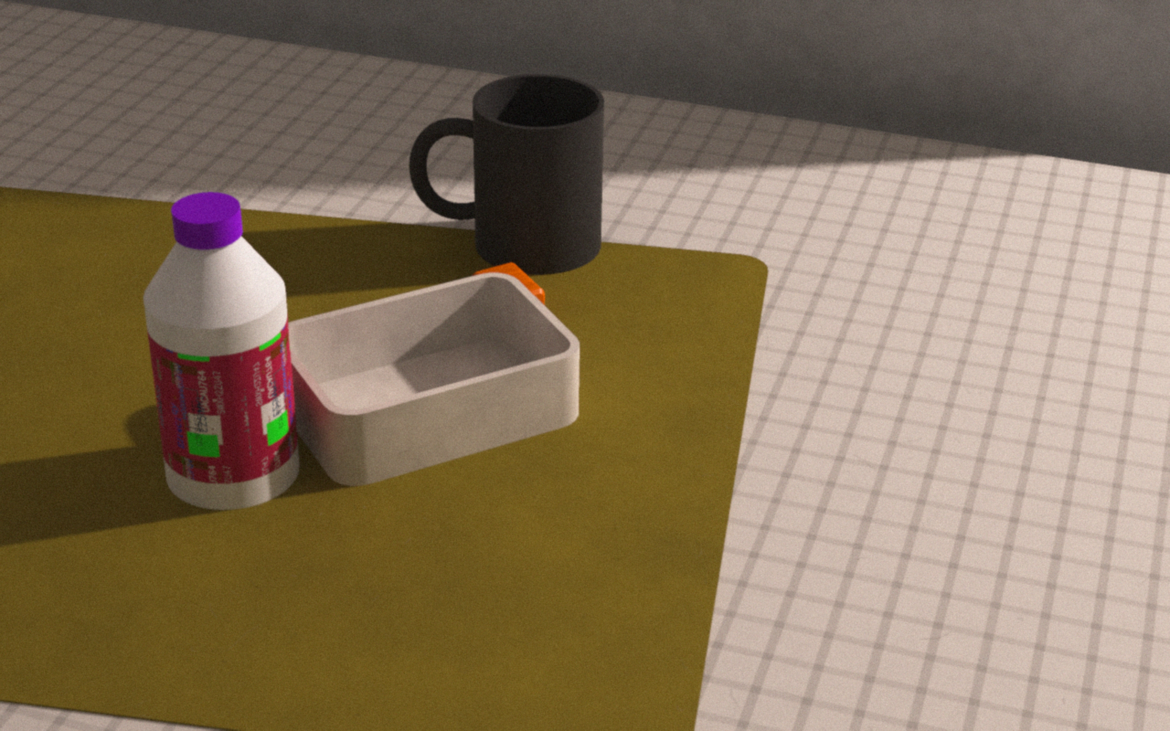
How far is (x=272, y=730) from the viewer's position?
0.766 metres

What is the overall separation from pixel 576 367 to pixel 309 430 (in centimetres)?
13.4

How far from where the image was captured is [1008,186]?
1.185 meters

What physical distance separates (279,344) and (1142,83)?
26.03 inches

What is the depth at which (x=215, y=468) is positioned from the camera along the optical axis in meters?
0.877

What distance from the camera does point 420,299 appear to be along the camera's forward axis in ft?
3.221

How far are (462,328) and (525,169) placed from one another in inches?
4.03

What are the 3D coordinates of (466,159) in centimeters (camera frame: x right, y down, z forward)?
(-7.5, -13.1, 120.5)

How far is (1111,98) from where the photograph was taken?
126.3 cm

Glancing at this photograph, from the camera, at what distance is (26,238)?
1.107m

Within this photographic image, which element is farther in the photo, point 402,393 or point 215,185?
point 215,185

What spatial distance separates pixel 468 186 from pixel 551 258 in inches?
4.80

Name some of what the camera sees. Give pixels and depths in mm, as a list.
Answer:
- tray (424,359): 997 mm

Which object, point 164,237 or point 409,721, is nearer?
point 409,721

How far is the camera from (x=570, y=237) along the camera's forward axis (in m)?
1.073

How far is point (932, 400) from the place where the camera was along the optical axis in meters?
0.980

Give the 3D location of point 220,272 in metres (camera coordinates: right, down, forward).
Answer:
(-0.161, -0.041, 0.838)
